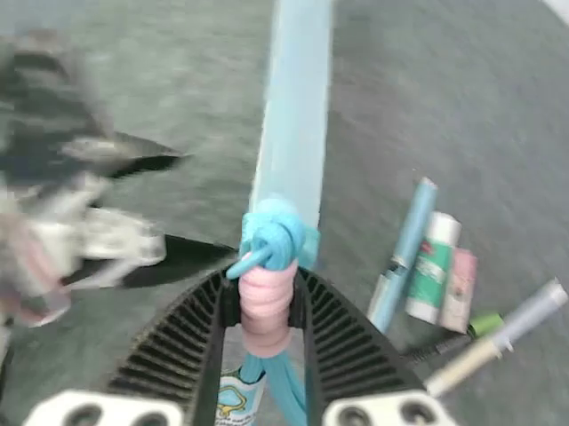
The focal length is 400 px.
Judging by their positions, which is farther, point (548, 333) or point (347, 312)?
point (548, 333)

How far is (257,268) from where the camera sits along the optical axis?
4.62 inches

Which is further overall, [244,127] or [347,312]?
[244,127]

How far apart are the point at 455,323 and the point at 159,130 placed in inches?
10.84

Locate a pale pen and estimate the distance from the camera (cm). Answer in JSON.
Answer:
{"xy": [499, 341], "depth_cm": 32.2}

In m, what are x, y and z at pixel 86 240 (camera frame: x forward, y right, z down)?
(0.182, -0.093, 0.012)

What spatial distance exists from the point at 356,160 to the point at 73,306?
0.240 meters

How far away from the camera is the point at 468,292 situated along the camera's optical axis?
324mm

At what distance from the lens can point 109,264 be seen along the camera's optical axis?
0.189m

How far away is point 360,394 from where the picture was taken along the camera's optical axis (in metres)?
0.083

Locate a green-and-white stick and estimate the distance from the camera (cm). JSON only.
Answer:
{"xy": [436, 266], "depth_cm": 31.5}

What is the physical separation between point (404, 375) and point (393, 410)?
1.2cm

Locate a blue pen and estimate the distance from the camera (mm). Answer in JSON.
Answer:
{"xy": [404, 248], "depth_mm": 323}

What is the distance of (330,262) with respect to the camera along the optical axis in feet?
1.032

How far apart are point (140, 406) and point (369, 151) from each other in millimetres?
287

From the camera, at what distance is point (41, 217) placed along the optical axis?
0.556 feet

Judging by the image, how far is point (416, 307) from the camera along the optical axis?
1.019 feet

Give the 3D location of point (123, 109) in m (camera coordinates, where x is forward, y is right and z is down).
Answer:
(0.310, -0.131, -0.080)

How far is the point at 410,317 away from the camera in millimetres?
318
